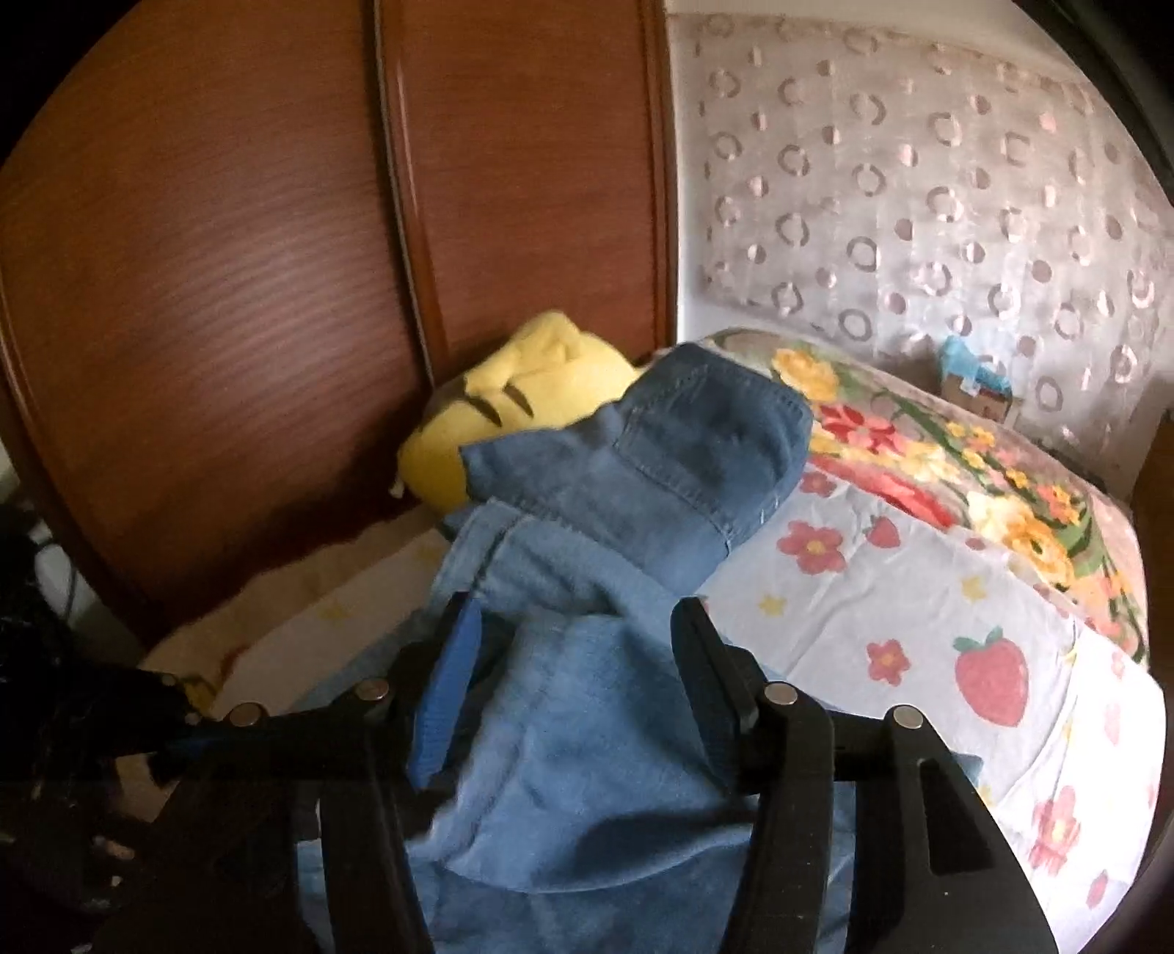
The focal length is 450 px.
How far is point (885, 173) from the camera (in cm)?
108.8
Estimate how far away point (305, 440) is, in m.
0.67
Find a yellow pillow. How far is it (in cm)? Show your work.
Pixel: (552, 372)
Edge pixels: (401, 478), (602, 340)
Apparent size = √((602 − 401)² + (478 − 340)²) = 244 px
Actual size ≈ 36.6 cm
Distance from the camera = focal length × actual size ÷ apparent size = 450 × 36.6 ÷ 244 = 67.5 cm
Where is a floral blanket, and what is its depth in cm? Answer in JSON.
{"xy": [943, 465], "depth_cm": 76.2}
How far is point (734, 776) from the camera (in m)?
0.06
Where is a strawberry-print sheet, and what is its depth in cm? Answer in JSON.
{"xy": [870, 607], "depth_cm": 24.9}
